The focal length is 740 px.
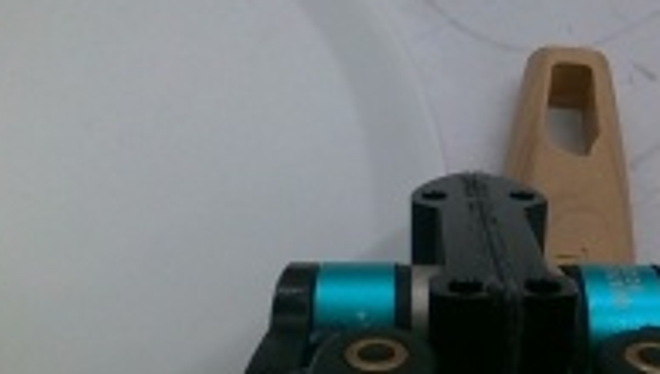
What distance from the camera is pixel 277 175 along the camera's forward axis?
0.409ft

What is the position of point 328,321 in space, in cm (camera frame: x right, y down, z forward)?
(0.0, 1.5, 8.1)

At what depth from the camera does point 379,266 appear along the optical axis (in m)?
0.08

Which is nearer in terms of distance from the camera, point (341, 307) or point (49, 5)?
point (341, 307)

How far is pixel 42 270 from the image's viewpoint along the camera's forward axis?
116 mm

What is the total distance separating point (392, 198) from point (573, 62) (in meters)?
0.04

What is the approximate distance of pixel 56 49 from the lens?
14.3 cm

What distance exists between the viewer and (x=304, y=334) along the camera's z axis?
80 millimetres

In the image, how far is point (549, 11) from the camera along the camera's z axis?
158 mm

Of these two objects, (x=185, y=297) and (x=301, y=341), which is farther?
(x=185, y=297)

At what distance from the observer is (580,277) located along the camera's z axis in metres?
0.08

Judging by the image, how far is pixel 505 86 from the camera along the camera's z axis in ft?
0.48

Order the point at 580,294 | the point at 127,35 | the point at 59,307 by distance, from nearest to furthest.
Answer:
the point at 580,294
the point at 59,307
the point at 127,35

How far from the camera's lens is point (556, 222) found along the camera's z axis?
10.1 centimetres

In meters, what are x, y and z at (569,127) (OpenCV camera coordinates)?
(0.044, -0.011, 0.132)

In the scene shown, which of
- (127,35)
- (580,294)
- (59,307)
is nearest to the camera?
(580,294)

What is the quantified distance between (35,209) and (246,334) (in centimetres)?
4.2

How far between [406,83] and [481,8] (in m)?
0.04

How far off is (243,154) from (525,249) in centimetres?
6.1

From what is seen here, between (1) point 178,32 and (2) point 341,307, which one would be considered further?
(1) point 178,32

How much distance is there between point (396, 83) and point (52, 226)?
63 millimetres

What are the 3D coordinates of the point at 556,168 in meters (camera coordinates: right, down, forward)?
(0.034, -0.003, 0.109)

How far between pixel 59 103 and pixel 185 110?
0.073 feet
